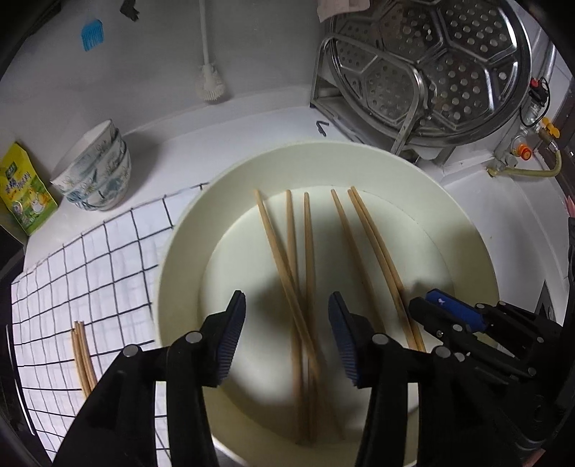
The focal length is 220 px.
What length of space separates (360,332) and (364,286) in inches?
4.62

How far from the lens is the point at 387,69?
0.652 feet

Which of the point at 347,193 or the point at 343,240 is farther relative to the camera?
the point at 347,193

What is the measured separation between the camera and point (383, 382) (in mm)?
54

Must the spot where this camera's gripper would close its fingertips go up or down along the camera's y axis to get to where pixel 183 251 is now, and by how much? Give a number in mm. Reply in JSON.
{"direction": "up", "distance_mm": 27}

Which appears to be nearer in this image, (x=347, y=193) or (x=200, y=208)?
(x=200, y=208)

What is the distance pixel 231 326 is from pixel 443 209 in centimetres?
23.2

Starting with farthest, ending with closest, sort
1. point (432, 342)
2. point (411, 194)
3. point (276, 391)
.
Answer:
point (411, 194)
point (432, 342)
point (276, 391)

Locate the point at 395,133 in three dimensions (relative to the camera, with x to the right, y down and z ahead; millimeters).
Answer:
(142, -141, 240)

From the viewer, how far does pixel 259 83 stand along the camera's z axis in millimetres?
313

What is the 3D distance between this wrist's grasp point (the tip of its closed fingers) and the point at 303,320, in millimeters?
56

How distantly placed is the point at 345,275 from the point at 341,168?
0.370 ft

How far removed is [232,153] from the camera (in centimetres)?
30.5

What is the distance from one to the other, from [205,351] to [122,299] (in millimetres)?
196

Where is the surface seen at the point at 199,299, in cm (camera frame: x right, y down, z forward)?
(-7.6, 5.1, 17.7)

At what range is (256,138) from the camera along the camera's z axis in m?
0.33

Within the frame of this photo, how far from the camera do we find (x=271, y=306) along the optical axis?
0.18 metres

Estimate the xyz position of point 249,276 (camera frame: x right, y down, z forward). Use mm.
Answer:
(-33, 32, 192)

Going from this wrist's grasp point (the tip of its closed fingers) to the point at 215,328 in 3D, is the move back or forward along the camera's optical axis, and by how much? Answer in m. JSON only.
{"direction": "back", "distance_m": 0.045}

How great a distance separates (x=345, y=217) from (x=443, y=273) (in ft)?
0.44

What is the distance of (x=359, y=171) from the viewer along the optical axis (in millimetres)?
224

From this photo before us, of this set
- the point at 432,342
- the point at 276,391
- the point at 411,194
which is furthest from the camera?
the point at 411,194

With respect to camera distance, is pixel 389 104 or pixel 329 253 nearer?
pixel 329 253

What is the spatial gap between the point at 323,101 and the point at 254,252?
331mm

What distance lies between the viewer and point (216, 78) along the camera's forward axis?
0.855 feet

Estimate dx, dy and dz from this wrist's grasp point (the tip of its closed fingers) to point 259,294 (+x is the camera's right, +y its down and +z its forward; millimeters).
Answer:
(-23, 11, 55)

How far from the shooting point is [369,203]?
237mm
